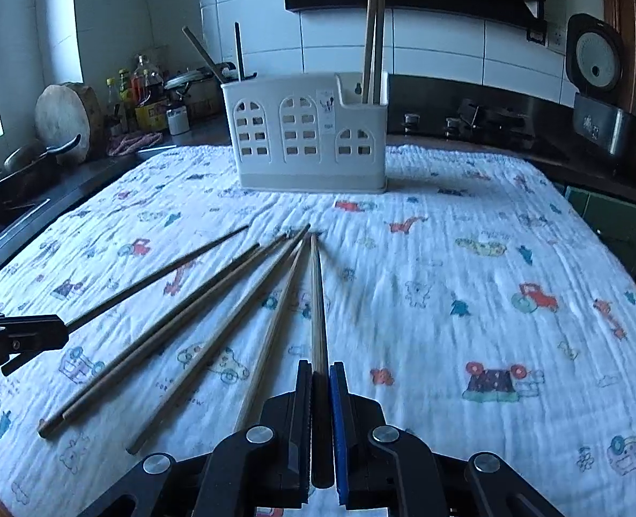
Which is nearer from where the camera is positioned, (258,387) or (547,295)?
(258,387)

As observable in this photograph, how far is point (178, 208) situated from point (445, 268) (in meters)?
0.314

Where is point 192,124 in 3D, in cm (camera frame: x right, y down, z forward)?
(-42.8, -47.1, 101.7)

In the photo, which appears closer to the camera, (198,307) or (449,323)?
(449,323)

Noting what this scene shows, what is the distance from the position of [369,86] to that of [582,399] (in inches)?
13.02

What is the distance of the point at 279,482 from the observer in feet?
0.191

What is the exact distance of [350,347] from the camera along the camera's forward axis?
0.636 feet

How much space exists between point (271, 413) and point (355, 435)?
0.081 ft

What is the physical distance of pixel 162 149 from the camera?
0.796 metres

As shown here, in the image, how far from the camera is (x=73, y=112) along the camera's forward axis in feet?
2.323

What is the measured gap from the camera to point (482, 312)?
0.210 meters

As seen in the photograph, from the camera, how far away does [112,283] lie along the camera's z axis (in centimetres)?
26.5

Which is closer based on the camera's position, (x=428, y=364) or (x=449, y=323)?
(x=428, y=364)

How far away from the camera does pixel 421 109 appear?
1.021m

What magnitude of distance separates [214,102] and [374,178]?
943 mm

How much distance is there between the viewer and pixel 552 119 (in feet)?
3.041

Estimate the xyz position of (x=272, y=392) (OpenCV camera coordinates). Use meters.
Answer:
(-0.025, 0.073, 0.170)
